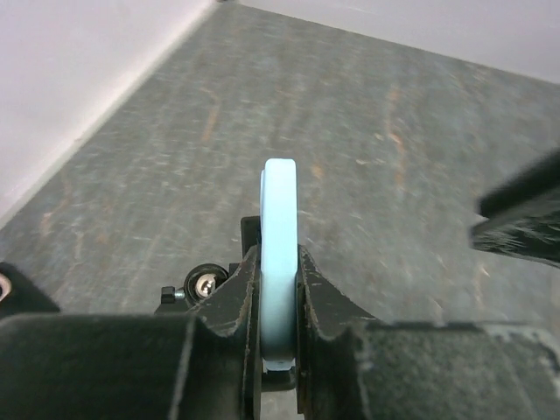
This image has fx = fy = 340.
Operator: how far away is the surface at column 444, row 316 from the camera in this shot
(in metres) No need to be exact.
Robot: Estimated at 0.34m.
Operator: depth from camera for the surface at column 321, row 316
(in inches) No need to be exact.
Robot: 3in from the camera.
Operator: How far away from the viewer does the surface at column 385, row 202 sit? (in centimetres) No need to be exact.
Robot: Estimated at 41cm.
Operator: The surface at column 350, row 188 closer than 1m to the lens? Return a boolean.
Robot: true
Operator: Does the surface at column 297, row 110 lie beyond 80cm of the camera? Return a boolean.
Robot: false
